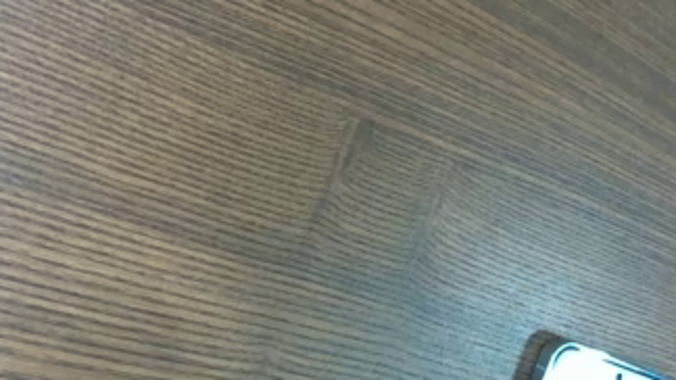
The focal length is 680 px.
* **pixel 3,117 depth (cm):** 16.7
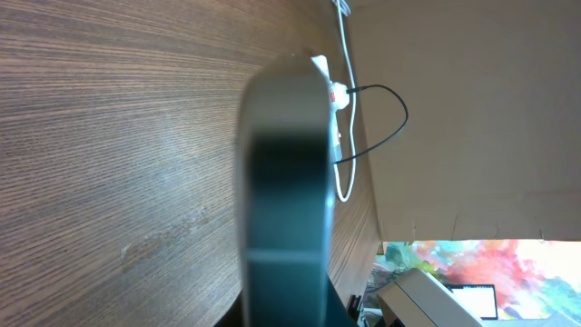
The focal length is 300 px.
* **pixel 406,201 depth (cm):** 92.1
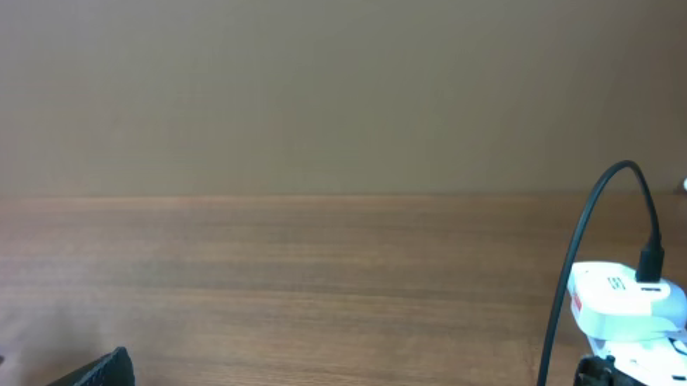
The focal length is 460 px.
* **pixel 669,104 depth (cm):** 52.7
